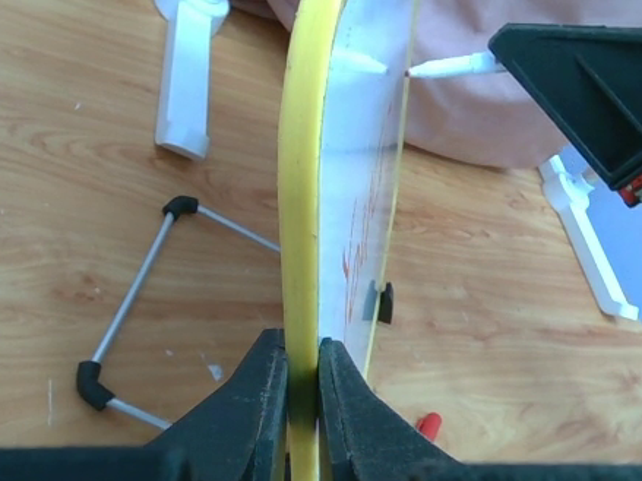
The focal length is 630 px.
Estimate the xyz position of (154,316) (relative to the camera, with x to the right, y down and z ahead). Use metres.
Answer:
(-0.092, 0.042, 0.346)

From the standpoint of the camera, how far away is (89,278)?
335 mm

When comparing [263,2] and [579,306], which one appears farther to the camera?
[579,306]

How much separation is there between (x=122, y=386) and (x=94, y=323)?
0.120 feet

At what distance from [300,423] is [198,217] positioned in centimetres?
29.7

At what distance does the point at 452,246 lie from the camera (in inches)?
23.37

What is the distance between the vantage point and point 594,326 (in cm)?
68.8

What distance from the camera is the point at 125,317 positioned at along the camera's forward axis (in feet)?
1.093

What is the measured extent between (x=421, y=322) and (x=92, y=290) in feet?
0.867

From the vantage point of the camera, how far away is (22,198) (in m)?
0.336

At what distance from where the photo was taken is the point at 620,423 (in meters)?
0.605

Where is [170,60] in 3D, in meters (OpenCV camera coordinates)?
(-0.111, -0.131, 0.466)

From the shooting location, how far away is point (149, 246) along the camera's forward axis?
0.372 meters

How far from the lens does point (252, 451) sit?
0.258 feet

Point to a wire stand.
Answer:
(130,298)

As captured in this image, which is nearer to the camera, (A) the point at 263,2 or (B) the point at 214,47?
(B) the point at 214,47

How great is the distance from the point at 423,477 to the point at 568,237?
801 millimetres

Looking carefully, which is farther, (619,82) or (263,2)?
(263,2)
